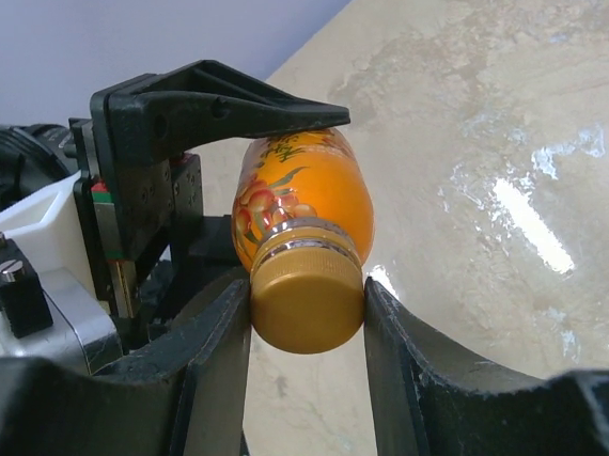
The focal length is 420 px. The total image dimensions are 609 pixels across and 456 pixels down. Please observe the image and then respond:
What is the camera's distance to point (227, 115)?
168 millimetres

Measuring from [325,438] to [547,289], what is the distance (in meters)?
0.255

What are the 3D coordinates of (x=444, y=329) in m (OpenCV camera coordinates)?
(0.129, 0.093, 0.382)

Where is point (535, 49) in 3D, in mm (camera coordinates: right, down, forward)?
(225, -174, 404)

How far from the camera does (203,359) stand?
7.8cm

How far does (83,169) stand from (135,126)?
2.9 centimetres

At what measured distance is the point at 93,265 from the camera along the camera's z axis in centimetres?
15.4

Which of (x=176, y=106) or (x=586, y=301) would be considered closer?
(x=176, y=106)

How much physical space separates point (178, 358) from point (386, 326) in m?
0.050

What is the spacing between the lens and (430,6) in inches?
19.23

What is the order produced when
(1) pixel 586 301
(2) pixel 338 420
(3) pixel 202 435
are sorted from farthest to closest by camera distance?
(2) pixel 338 420, (1) pixel 586 301, (3) pixel 202 435

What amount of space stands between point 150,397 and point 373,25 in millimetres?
565

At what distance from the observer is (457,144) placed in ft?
1.390

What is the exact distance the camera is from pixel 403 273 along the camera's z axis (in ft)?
1.376

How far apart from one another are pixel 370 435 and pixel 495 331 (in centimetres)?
15.3

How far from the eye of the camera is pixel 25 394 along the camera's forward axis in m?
0.034

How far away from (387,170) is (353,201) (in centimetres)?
30.7

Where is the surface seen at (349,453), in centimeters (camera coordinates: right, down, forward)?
(4.4, 21.9, 40.1)

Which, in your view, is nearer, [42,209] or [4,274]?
[4,274]

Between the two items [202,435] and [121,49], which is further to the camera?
[121,49]

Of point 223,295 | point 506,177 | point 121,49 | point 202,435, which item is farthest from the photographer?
point 121,49

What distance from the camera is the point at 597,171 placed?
1.133 ft

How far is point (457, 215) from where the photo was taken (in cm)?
40.4
